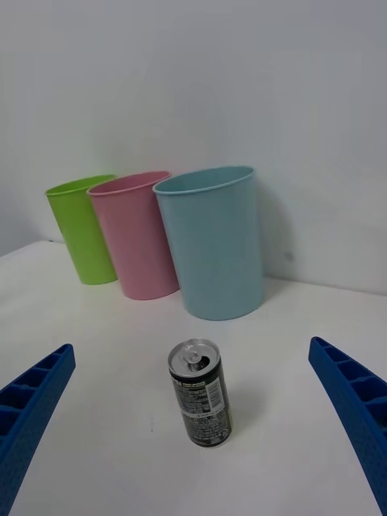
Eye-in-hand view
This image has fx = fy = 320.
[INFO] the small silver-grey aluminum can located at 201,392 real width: 4.9cm.
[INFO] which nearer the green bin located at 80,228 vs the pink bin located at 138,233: The pink bin.
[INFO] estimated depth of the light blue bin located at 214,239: 46.3cm.
